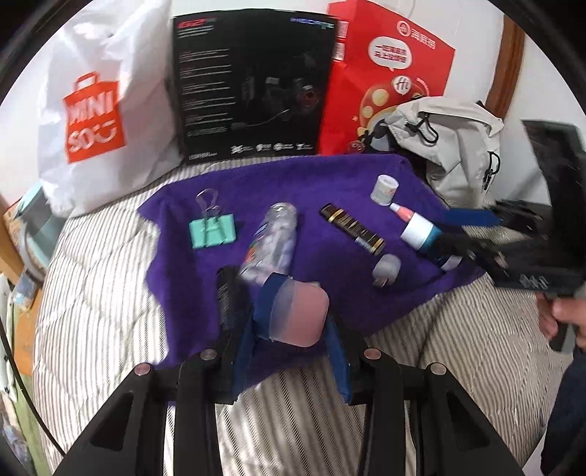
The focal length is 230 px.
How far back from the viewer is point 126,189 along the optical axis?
23.7 centimetres

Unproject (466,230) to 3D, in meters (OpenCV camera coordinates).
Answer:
(0.286, -0.038, 0.278)

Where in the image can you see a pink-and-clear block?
[299,315]

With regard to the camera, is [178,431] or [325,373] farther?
[325,373]

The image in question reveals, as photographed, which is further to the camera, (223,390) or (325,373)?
(325,373)

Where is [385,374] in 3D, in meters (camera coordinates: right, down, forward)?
(0.033, 0.042, 0.065)

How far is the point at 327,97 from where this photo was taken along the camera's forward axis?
26.4cm

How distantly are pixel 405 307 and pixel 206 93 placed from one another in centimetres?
33.8

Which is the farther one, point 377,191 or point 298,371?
point 377,191

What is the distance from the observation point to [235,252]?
0.211 metres

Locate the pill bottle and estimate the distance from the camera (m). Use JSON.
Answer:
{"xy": [271, 242], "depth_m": 0.178}

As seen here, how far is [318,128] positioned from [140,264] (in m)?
0.306

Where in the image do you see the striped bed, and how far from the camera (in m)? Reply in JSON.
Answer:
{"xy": [99, 278], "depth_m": 0.182}

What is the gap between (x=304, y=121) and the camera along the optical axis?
0.291m

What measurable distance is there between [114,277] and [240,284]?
0.148m

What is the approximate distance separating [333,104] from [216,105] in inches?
6.52

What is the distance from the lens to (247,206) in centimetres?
24.9

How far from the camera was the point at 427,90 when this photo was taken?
0.247m

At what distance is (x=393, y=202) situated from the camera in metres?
0.283

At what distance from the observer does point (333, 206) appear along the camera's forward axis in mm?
249
